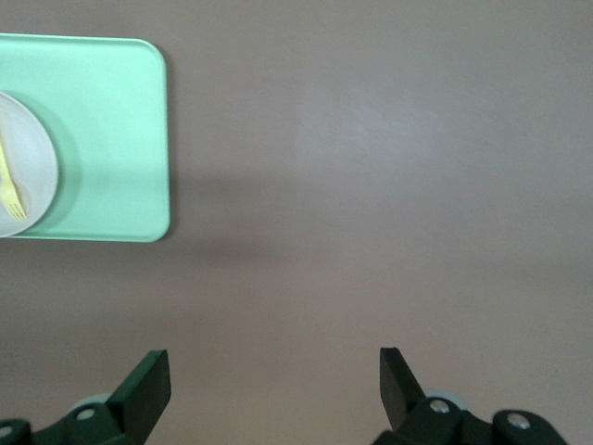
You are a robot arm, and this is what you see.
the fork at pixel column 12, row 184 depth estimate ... 0.485 m.
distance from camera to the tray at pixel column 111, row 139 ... 0.483 m.
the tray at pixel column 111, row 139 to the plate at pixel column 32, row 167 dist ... 0.116 m.
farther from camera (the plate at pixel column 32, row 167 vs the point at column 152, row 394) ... The plate at pixel column 32, row 167.
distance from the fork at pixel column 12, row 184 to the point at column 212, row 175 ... 0.272 m.
